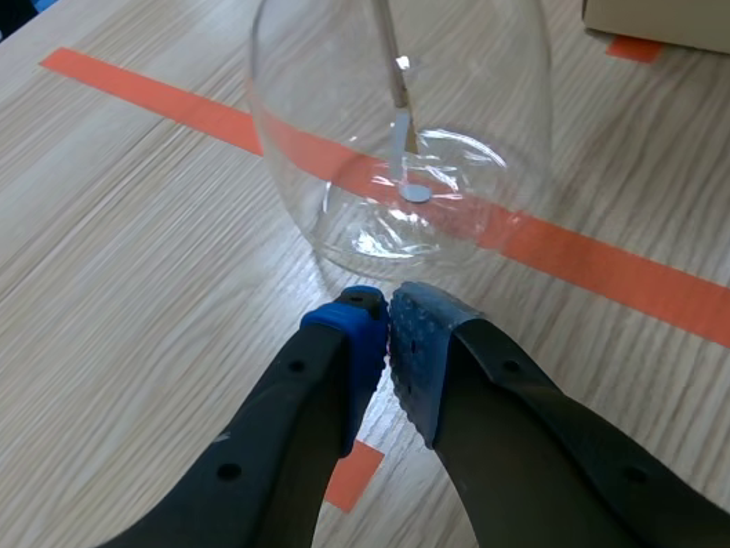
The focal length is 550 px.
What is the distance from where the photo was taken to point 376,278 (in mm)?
196

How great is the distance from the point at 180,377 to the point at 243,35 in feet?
0.689

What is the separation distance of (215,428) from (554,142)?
165 millimetres

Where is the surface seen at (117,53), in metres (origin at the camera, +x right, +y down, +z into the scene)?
(-0.151, -0.135, 0.326)

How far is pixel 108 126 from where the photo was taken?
0.284 m

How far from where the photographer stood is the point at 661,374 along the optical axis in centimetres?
15.8

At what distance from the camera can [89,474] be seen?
0.176 meters

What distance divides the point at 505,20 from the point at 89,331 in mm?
228

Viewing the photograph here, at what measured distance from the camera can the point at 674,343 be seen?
163 millimetres

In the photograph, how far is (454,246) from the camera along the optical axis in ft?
0.644

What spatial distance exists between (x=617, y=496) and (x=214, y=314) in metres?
0.164

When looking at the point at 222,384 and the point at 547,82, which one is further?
the point at 547,82

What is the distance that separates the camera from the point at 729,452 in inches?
5.67

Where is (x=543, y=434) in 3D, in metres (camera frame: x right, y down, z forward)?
(0.025, 0.022, 0.076)

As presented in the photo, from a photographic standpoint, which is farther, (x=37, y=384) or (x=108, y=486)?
(x=37, y=384)

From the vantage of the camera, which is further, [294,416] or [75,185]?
[75,185]

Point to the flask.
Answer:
(402,112)

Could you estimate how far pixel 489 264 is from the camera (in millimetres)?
191
